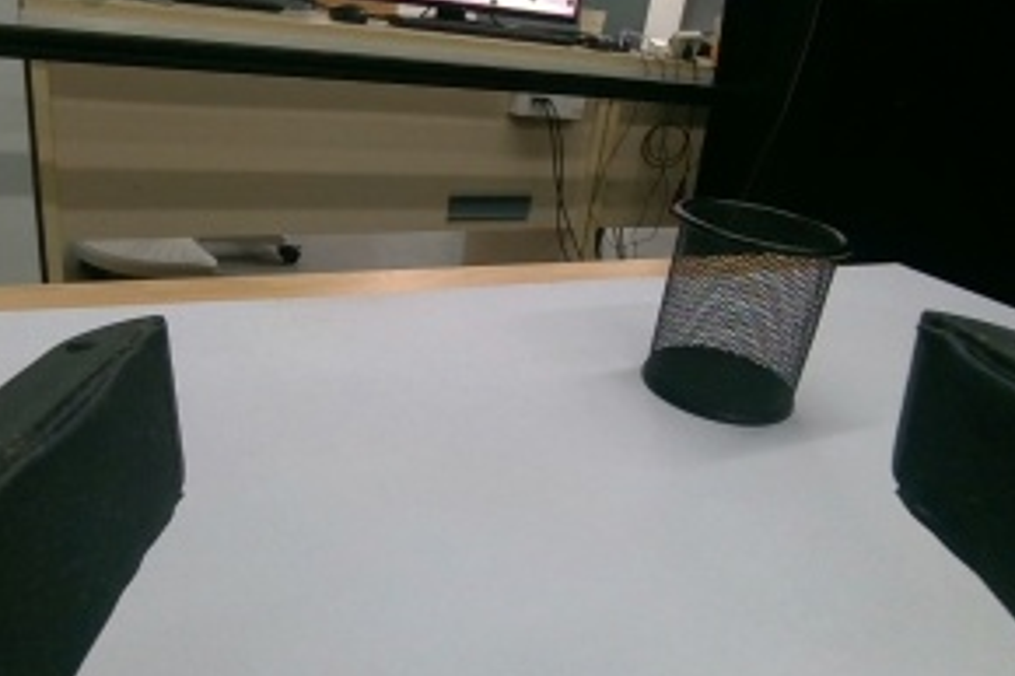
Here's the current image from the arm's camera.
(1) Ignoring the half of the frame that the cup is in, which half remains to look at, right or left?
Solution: left
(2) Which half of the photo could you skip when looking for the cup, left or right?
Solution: left
